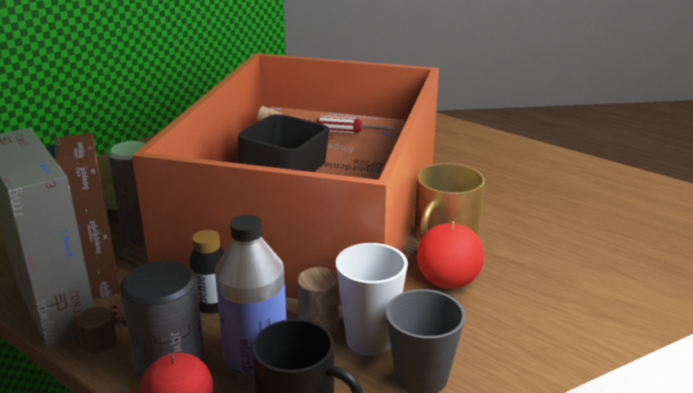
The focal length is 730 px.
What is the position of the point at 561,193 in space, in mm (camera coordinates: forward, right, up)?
(1116, 331, 4)

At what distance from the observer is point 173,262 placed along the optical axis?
0.751 meters

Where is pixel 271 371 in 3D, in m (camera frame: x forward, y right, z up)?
(0.654, -0.067, -0.157)

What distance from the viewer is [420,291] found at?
752 millimetres

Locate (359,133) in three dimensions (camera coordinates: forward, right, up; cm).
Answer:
(106.7, 1.9, 9.3)

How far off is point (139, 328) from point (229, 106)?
448 millimetres

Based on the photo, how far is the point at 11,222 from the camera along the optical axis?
759 millimetres

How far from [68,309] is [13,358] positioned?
60.1cm

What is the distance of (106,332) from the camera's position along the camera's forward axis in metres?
0.789

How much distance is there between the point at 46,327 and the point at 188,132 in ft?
0.995

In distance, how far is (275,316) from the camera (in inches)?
28.36

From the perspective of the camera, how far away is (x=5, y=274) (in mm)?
924

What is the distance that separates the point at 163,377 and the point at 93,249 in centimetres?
24.0

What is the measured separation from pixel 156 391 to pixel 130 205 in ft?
1.128

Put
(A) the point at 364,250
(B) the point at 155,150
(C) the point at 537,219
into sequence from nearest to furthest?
(A) the point at 364,250 < (B) the point at 155,150 < (C) the point at 537,219

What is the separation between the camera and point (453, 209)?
0.935 metres

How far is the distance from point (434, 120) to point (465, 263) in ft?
1.131

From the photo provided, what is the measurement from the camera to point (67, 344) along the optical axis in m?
0.805

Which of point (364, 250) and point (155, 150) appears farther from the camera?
point (155, 150)

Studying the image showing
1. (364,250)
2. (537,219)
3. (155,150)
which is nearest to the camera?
(364,250)

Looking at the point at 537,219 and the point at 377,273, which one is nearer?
the point at 377,273

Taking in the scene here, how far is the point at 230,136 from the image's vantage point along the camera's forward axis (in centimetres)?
109.1
